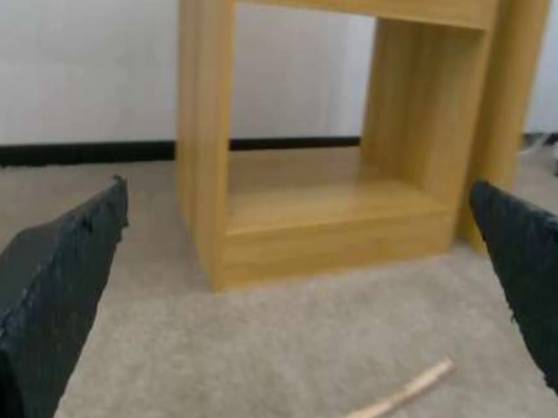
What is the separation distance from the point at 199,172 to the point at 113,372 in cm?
34.1

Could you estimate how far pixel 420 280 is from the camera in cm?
87.5

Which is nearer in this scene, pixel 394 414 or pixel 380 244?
pixel 394 414

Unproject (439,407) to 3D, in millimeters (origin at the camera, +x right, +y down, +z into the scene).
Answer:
(227, 212, 593)

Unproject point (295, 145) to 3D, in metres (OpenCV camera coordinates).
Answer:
(0.053, -0.168, 1.447)

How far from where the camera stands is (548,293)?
9.5 cm

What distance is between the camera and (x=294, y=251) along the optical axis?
821 mm

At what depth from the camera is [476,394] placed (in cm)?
62.4

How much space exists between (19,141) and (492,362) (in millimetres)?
1219

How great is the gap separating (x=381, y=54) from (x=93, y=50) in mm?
811

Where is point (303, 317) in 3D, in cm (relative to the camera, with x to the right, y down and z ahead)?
(4.1, 14.3, 72.4)

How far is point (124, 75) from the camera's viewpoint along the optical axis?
1198 millimetres

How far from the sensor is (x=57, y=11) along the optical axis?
108.8 cm

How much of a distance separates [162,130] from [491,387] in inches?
40.39

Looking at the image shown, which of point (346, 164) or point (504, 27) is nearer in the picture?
point (504, 27)

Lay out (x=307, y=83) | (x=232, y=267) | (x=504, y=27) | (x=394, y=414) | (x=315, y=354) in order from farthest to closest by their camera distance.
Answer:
1. (x=307, y=83)
2. (x=504, y=27)
3. (x=232, y=267)
4. (x=315, y=354)
5. (x=394, y=414)

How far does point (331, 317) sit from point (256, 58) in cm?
79.2

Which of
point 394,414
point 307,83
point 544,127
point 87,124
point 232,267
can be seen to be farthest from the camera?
point 544,127

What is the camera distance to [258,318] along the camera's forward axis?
0.709 meters

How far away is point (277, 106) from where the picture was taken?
54.61 inches

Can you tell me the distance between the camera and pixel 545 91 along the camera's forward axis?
190.9cm

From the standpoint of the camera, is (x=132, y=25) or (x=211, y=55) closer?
(x=211, y=55)
